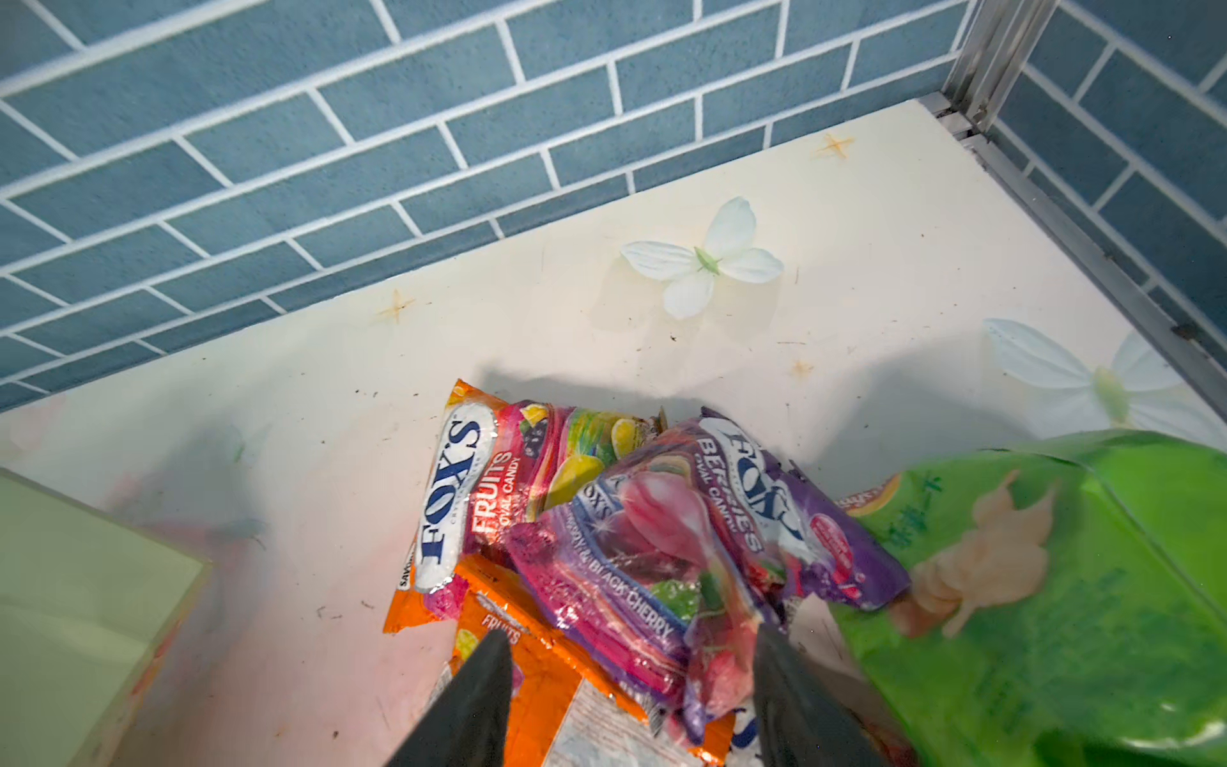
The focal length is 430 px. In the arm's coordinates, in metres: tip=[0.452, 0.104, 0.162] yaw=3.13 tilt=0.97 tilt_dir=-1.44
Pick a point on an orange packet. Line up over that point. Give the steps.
Orange packet: pixel (564, 720)
Spot straight below the gripper: (660, 649)
Offset right in the image ≈ -0.039 m
Offset up in the image ≈ -0.021 m
Image right, in the arm's axes = (cos(yaw), sin(yaw)) = (cos(3.13), sin(3.13)) = (-1.000, 0.012)
Image up, in the arm's axes = (-sin(yaw), cos(yaw)) = (-0.012, -1.000)
Move = offset right · image right + offset up · image up = -0.039 · (-1.000, 0.012) + (-0.021) · (-0.012, -1.000) = (0.039, 0.021) m
Target = tip + move = (0.452, 0.104) + (0.039, 0.021) = (0.491, 0.125) m
Length of the move = √(0.039² + 0.021²) = 0.044 m
Lined up already (within 0.02 m)? 0.044 ≥ 0.02, so no
